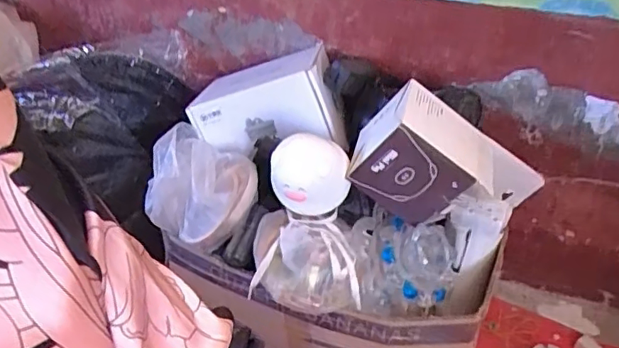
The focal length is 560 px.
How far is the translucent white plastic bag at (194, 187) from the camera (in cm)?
71.7
